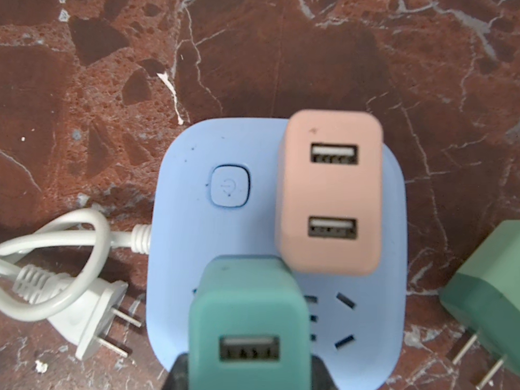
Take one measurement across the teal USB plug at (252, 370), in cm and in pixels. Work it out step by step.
Physical span ≈ 2.5 cm
Edge pixels: (188, 370), (311, 370)
Apparent span = 311 - 188 = 123 px
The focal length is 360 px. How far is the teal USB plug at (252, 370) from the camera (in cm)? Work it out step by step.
Depth = focal length × physical span / apparent span = 360 × 2.5 / 123 = 7.3 cm
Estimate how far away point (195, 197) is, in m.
0.143
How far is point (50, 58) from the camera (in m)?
0.185
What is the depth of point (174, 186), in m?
0.144
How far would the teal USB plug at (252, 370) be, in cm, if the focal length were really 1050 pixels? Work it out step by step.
Depth = focal length × physical span / apparent span = 1050 × 2.5 / 123 = 21.3 cm
